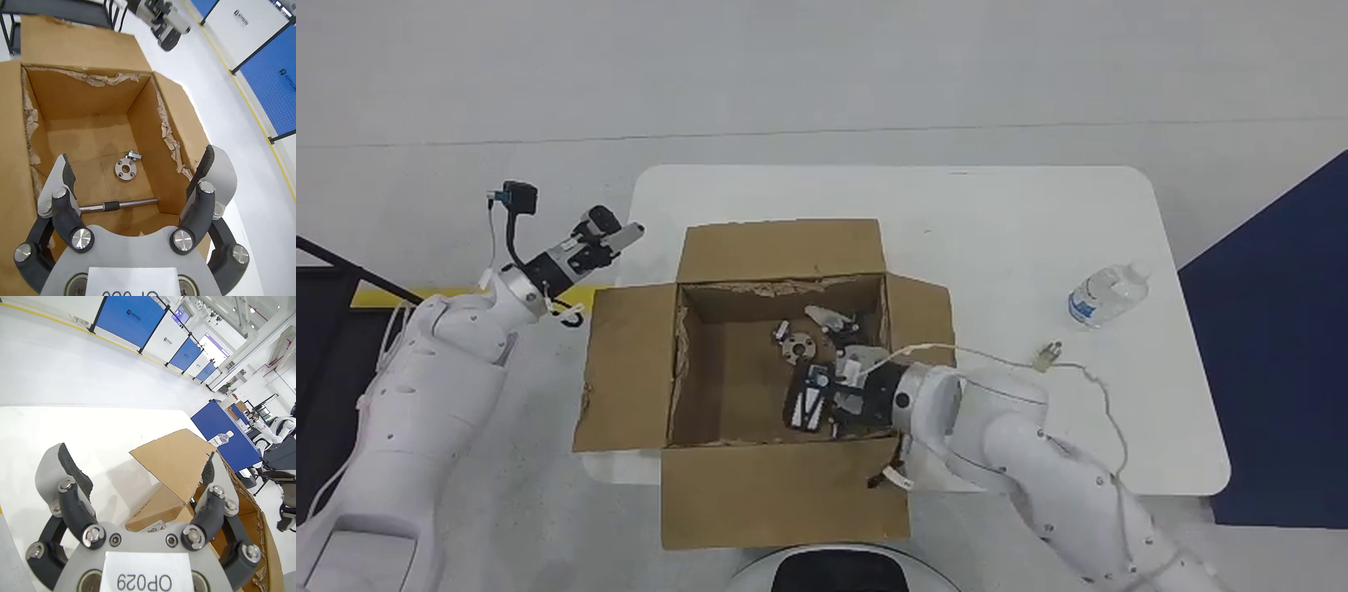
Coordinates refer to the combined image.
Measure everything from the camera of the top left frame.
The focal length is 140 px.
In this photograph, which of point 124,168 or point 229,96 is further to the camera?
point 229,96

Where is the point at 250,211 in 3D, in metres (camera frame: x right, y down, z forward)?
(1.067, 0.675, 1.496)

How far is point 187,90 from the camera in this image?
0.614 m

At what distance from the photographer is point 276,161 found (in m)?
2.164

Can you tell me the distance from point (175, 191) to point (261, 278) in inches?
71.86

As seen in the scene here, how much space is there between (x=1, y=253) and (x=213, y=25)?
386.2 centimetres

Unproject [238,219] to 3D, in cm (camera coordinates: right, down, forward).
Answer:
(31.1, 24.8, 48.9)

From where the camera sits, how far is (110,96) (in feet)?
1.017

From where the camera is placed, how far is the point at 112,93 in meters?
0.302

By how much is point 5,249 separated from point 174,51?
2373mm

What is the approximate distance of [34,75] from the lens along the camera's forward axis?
19.8 centimetres

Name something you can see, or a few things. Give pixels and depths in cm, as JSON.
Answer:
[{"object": "metal rod", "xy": [123, 205], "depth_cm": 31.3}, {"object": "round metal disc", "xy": [125, 169], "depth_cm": 35.7}]

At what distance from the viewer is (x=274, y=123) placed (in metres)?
2.206

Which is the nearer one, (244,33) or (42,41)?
(42,41)

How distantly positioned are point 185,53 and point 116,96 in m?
2.244

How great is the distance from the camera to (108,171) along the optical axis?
0.336 meters

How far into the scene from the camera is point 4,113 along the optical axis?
0.152 meters

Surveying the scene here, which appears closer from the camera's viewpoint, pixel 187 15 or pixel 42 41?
pixel 42 41
